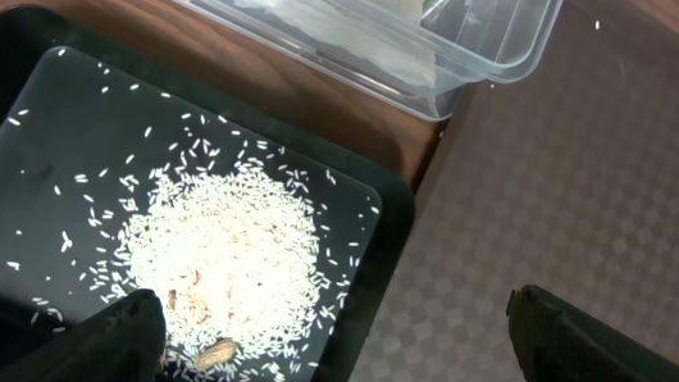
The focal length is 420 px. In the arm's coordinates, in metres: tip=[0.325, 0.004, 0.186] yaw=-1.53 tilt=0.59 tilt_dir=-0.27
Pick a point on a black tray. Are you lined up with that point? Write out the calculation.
Black tray: pixel (32, 50)
Going straight down, the gripper lands at: (275, 241)
Error right in the image ≈ -0.156 m
Error up in the image ≈ 0.120 m
Image right, in the arm's axes = (cos(yaw), sin(yaw)) = (cos(-1.53), sin(-1.53)) = (0.041, -0.999)
Image up, in the arm's axes = (-sin(yaw), cos(yaw)) = (0.999, 0.041)
Move = error right × image right + error up × image up = -0.156 × (0.041, -0.999) + 0.120 × (0.999, 0.041) = (0.113, 0.161) m
New position = tip + move = (0.325, 0.004) + (0.113, 0.161) = (0.438, 0.165) m
Length of the move = √(0.113² + 0.161²) = 0.197 m
Lined up (within 0.02 m)? 0.197 ≥ 0.02, so no
